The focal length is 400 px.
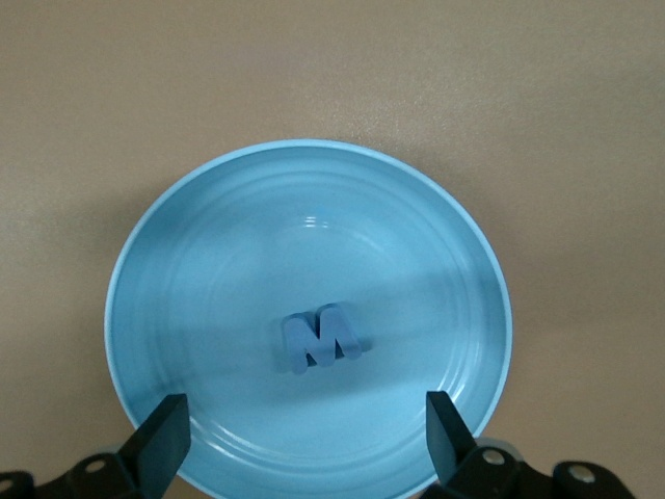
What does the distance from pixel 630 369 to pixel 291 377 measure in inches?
7.37

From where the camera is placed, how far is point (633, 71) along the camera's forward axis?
192mm

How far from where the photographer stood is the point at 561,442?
22.9 cm

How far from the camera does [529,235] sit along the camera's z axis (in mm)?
208

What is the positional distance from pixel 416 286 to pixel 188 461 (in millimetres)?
152

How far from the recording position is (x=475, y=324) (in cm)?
20.3

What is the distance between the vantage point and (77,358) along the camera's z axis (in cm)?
22.2

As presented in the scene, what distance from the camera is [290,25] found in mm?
189

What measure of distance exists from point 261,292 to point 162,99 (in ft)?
0.352

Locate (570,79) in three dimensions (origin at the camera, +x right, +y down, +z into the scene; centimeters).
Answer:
(11.4, -8.3, 19.3)

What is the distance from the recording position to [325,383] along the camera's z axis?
0.219m

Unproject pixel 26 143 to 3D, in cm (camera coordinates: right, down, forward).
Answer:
(-15.5, -5.4, 20.0)

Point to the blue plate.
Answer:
(186, 261)

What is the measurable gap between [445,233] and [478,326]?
5.1 cm

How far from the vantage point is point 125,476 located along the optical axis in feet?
0.325

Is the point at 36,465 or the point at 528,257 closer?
the point at 528,257

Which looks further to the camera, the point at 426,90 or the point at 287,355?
the point at 287,355
